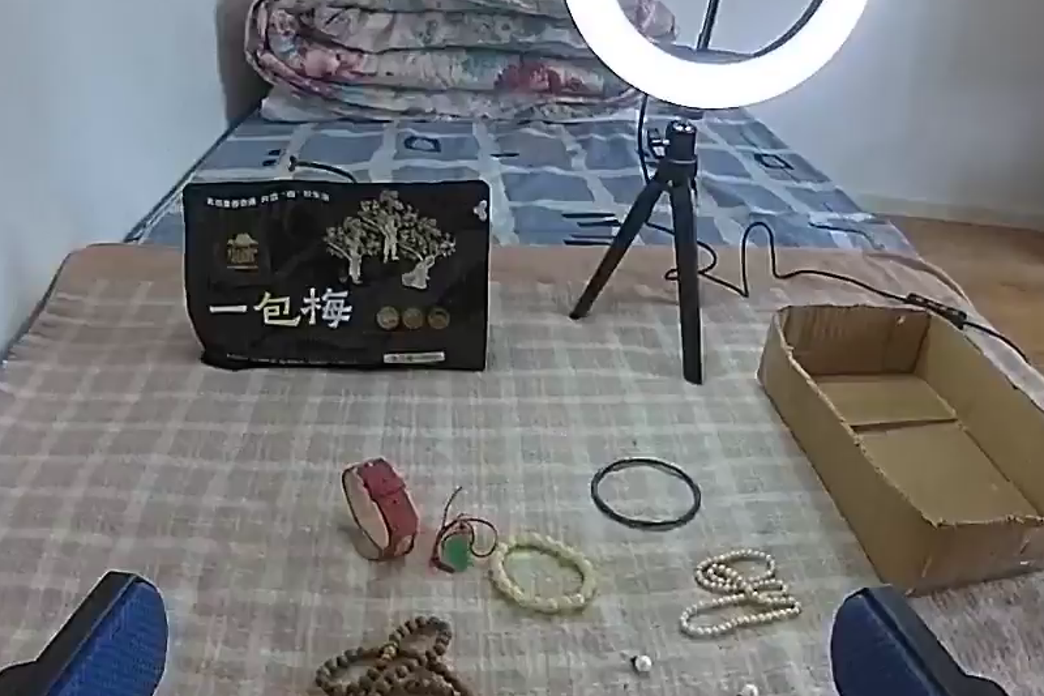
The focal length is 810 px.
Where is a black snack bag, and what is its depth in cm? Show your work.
Location: (339, 291)
Opposite edges: (182, 274), (487, 274)
Size in pixels = 487 - 182 = 305 px
True size: about 23.7 cm
Distance = focal length * true size / size in pixels = 810 * 23.7 / 305 = 62.9 cm
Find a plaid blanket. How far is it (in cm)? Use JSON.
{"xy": [229, 474], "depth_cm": 50.7}
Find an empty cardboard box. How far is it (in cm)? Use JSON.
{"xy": [933, 448], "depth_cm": 54.4}
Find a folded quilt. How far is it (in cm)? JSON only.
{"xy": [437, 30], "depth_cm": 130.2}
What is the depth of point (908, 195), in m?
2.001
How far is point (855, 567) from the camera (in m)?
0.447
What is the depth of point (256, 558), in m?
0.444
